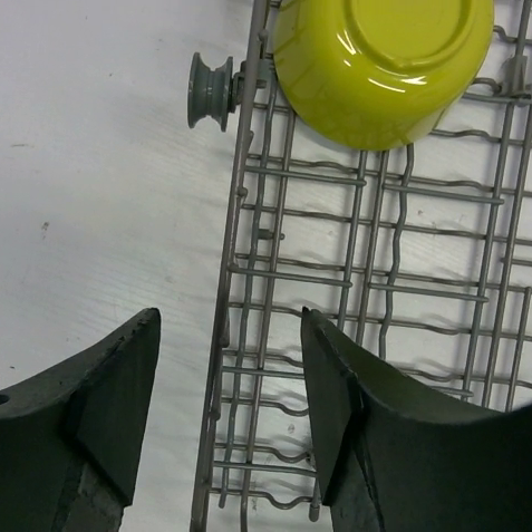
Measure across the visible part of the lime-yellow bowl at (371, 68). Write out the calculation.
Real size ≈ 9.6 cm
Edge pixels: (277, 73), (475, 73)
Size in pixels = 475 − 277 = 198 px
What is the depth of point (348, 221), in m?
0.254
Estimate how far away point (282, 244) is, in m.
0.256
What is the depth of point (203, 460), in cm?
26.5
